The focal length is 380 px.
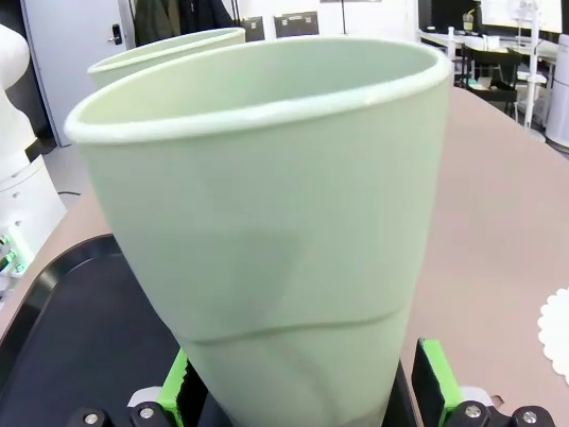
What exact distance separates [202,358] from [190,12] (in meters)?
3.659

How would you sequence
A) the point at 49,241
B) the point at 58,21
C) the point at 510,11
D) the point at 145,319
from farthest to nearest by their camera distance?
the point at 58,21
the point at 510,11
the point at 49,241
the point at 145,319

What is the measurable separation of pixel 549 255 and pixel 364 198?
0.853 ft

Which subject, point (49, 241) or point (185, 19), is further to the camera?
point (185, 19)

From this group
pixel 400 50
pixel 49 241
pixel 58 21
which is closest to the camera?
pixel 400 50

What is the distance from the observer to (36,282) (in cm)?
26.6

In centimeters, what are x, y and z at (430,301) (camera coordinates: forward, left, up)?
(22.6, -9.1, -5.4)

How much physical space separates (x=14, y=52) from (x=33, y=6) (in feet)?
12.223

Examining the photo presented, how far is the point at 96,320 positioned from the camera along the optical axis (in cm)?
24.4

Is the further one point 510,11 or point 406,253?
point 510,11

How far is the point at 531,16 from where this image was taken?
6.796ft

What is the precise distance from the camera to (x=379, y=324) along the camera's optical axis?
82 mm

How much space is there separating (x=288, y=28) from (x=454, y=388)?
3.970 m

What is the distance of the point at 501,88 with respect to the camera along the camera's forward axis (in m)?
2.310

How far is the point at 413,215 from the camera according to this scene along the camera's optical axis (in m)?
0.070

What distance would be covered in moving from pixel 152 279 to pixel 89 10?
403.1 centimetres

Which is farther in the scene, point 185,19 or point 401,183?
point 185,19

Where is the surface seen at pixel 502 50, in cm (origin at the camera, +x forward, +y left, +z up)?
(216.1, -145.2, 113.3)

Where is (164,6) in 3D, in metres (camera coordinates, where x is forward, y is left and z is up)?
(3.093, 1.117, 1.910)

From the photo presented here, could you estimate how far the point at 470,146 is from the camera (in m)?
0.415

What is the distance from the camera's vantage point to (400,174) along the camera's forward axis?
0.064 m

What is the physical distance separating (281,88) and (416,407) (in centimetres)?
15.2

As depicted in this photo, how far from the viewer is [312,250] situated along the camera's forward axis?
6.5 cm
